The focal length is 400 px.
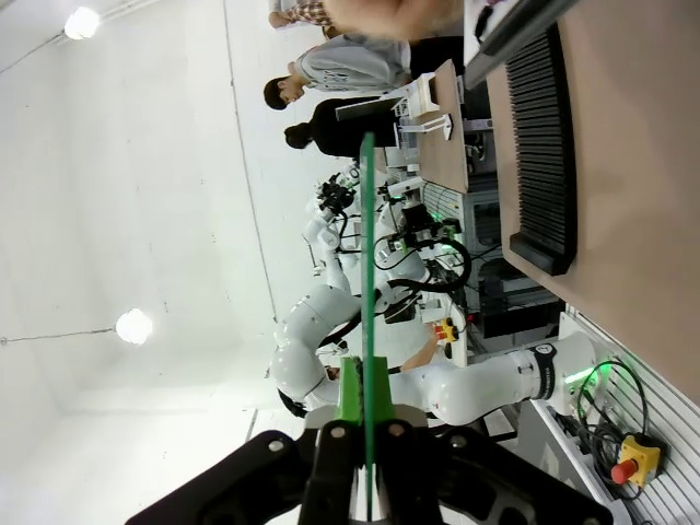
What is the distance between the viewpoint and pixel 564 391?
2.455 feet

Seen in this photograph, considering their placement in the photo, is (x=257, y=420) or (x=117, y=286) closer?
(x=257, y=420)

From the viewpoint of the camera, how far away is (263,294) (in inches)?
209.08

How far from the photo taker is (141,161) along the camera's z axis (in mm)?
4330

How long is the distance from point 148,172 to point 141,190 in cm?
26.6

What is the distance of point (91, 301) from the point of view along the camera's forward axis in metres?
4.909

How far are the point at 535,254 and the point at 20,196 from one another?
18.063ft

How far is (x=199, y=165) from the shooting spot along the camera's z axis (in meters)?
4.480

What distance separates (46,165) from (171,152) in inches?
74.96

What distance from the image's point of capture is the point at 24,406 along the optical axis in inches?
136.16

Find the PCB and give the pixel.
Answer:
[368,283]

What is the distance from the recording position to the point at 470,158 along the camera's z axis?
1743mm

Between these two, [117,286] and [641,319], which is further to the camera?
[117,286]

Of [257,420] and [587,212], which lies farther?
[257,420]

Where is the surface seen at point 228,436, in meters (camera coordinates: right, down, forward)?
(-1.260, 1.700, 3.661)

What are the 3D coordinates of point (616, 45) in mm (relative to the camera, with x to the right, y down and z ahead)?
(330, -281, 352)

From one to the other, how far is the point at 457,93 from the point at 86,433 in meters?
4.972

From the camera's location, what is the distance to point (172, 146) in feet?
14.183
